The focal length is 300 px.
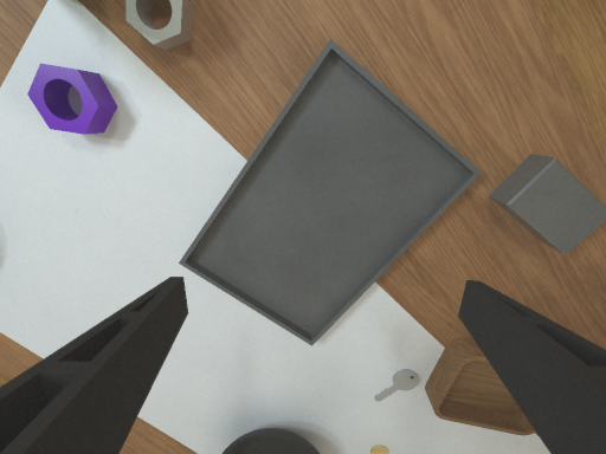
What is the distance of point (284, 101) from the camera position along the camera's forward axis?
20.4cm

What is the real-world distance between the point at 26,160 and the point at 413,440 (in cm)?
43.9

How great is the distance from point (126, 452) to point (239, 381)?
0.585ft

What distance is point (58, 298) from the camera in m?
0.266

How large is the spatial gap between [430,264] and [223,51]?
0.220 m

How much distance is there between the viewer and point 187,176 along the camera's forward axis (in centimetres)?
22.4

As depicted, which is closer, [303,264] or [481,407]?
[303,264]

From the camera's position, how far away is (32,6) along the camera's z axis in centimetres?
18.8

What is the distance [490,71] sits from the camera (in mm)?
195

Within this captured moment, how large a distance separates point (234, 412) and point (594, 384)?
12.75 inches

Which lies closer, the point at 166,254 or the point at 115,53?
the point at 115,53

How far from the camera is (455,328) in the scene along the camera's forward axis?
267 millimetres

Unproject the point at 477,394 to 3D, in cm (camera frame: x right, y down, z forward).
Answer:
(17.0, 16.3, 28.9)

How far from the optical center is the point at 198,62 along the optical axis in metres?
0.197

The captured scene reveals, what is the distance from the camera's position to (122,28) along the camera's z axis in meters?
0.191

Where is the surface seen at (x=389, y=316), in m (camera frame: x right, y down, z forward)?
(0.077, 0.079, 0.263)

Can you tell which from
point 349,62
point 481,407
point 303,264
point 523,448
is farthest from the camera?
point 523,448
